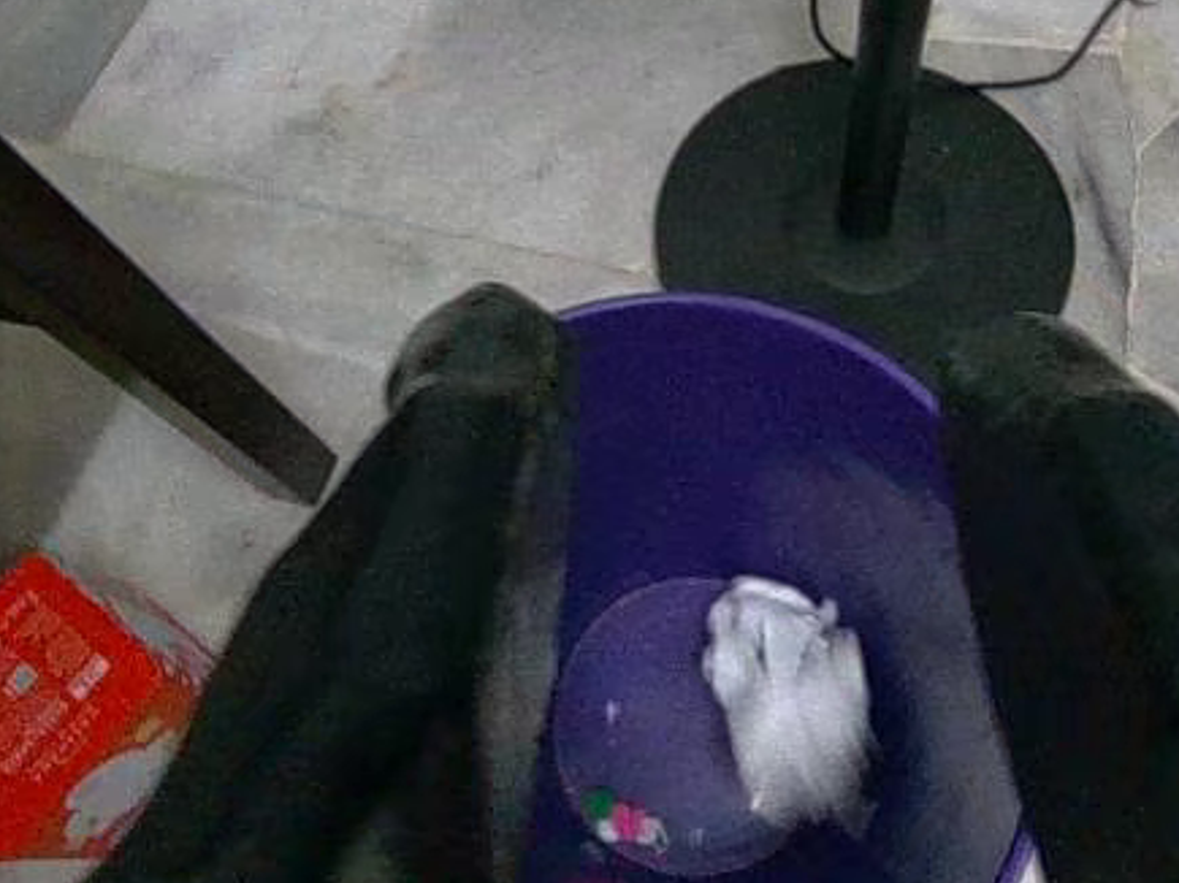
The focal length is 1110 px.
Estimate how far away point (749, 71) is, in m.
0.848
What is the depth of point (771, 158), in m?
0.790
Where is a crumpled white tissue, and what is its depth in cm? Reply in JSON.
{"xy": [790, 705], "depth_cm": 60.7}
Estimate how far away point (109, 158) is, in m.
0.858
